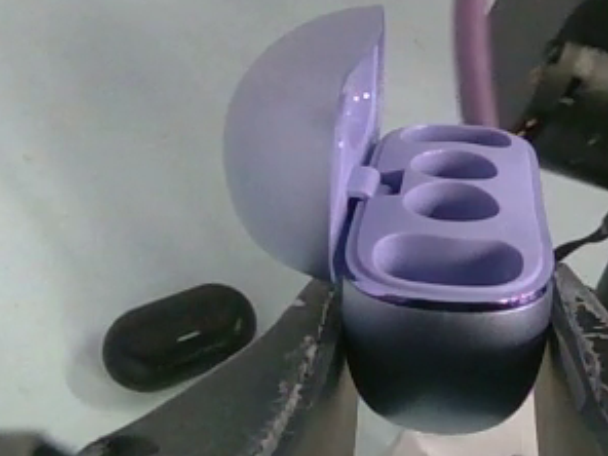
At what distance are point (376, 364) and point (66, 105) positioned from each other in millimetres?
426

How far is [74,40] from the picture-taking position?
1.771 feet

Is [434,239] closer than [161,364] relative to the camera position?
Yes

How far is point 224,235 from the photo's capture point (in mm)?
469

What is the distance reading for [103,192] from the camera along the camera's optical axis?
1.562ft

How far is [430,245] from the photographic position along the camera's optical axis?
113 mm

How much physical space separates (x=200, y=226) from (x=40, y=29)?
0.168m

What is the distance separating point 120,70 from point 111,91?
0.056ft

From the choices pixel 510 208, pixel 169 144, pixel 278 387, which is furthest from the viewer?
pixel 169 144

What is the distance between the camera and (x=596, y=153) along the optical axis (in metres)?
0.226

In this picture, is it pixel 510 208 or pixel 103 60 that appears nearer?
pixel 510 208

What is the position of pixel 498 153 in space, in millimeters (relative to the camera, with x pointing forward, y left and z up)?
(132, -30, 11)

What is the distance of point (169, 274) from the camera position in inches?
17.75

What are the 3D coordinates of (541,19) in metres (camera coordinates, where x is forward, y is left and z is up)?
(0.215, -0.060, 0.053)

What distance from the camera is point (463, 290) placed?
0.349 ft

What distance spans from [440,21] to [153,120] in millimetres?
207

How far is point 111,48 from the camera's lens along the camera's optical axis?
1.767 ft

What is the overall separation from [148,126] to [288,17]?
12.6cm

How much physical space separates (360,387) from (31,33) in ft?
1.537

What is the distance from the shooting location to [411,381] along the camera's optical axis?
0.368 ft

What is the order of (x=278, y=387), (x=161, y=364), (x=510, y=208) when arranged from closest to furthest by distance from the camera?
1. (x=278, y=387)
2. (x=510, y=208)
3. (x=161, y=364)

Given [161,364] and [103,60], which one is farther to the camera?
[103,60]

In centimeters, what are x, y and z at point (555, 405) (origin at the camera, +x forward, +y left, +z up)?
(11.9, -3.5, -2.4)
